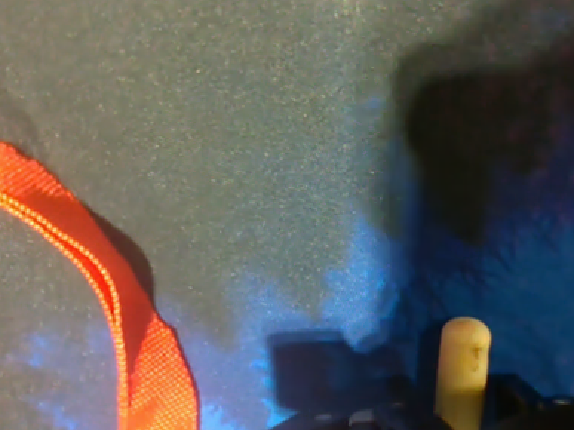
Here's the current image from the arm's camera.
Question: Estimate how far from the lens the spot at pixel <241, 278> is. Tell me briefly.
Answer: Maybe 20.4 cm.

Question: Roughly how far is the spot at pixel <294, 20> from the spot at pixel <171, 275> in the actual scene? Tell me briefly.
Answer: That's roughly 8.3 cm.

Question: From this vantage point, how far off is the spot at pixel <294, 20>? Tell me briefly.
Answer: It's 18.4 cm away.

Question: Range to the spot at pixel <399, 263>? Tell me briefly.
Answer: Somewhere near 19.8 cm.

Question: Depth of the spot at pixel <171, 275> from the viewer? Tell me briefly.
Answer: About 20.6 cm from the camera.

